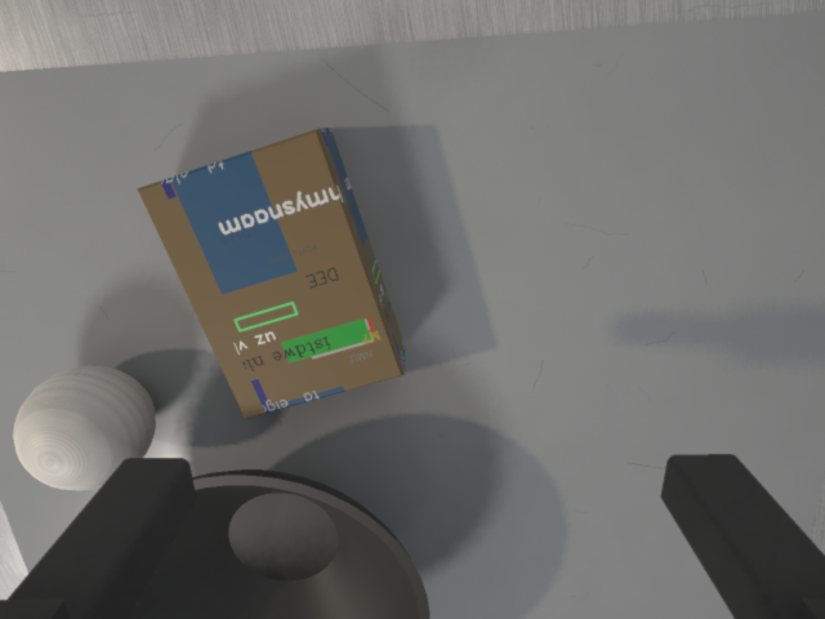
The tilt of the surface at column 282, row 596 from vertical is 49 deg.
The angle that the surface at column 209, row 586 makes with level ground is 43 deg.
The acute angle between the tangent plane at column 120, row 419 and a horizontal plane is 65 deg.
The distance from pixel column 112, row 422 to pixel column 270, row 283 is 2.8 inches.
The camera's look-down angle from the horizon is 71 deg.
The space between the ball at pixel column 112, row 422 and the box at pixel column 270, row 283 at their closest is 1.4 inches.
